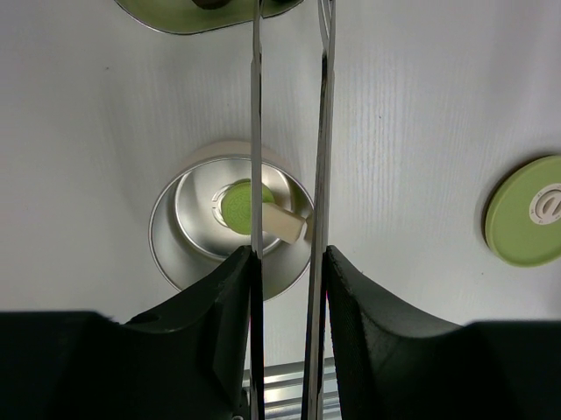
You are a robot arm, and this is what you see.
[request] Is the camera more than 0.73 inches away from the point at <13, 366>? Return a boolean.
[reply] true
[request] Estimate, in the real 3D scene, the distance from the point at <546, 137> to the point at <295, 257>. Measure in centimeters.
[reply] roughly 25.7 centimeters
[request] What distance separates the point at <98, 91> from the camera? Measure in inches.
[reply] roughly 9.7 inches
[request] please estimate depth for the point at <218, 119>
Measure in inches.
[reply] roughly 10.5 inches
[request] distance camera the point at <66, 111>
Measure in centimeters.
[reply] roughly 24.9 centimeters
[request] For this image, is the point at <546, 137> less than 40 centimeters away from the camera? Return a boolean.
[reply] true
